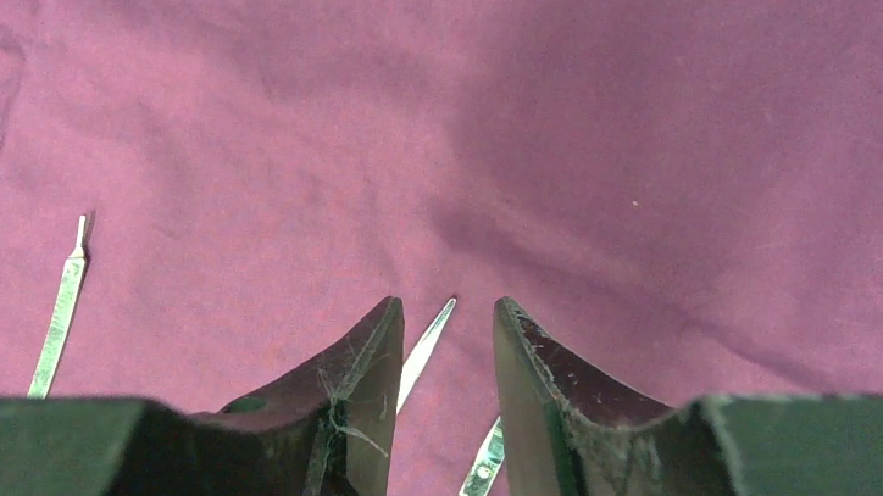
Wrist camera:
- Range to the cloth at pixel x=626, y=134?
(A) 21.0 centimetres (B) 57.3 centimetres (C) 94.6 centimetres (D) 34.7 centimetres
- A
- In this wrist-cam shot, is the cloth on the left or the right side of the fingers?
(A) left (B) right
- B
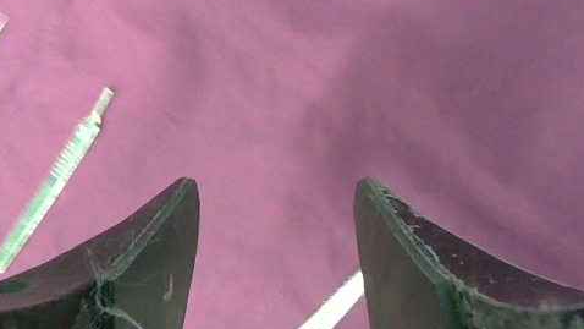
- Range to the cloth at pixel x=458, y=10?
(A) 4.0 centimetres (B) 13.6 centimetres (C) 25.0 centimetres (D) 7.4 centimetres
- C
- In this wrist-cam shot, is the cloth at pixel x=458, y=10 on the left or the right side of the fingers?
(A) right (B) left
- A
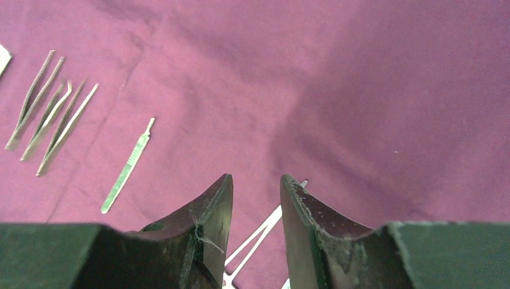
- Range to the cloth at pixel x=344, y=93?
(A) 24.0 centimetres (B) 12.5 centimetres
- A
- In this wrist-cam shot, is the cloth on the left or the right side of the fingers?
(A) left (B) right
- B
